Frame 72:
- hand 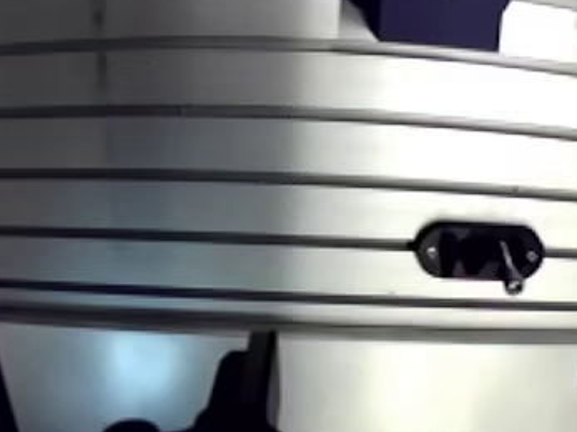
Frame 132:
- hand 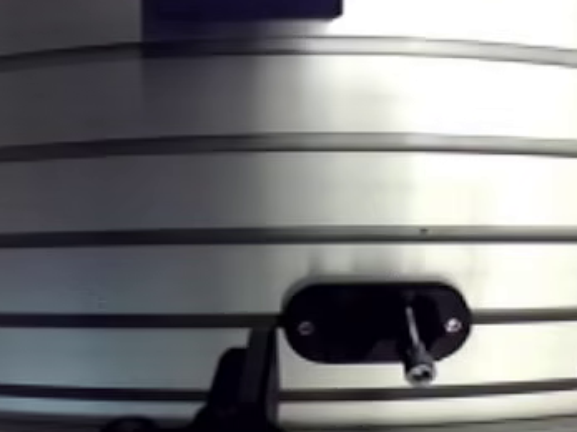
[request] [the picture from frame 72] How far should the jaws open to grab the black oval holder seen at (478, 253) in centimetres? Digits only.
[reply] 4.6
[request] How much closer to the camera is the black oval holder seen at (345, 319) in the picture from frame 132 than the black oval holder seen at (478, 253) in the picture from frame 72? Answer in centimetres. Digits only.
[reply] 13.7
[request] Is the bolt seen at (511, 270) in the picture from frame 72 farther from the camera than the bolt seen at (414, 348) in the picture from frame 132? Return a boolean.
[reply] true
